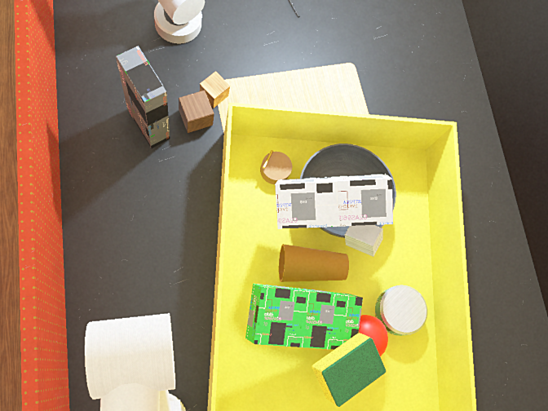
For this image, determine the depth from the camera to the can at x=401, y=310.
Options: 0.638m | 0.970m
0.970m
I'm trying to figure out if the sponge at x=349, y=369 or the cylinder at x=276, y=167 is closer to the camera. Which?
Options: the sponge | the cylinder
the sponge
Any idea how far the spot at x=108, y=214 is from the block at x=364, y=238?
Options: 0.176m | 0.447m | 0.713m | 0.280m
0.447m
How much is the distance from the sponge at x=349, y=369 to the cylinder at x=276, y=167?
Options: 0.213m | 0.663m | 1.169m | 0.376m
0.376m
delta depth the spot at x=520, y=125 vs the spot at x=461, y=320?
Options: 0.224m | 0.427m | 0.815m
0.427m
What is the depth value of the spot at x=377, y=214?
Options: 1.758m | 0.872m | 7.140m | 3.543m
0.872m
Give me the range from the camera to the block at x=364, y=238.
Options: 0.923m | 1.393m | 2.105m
0.923m
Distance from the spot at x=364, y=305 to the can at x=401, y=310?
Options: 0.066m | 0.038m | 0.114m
0.066m
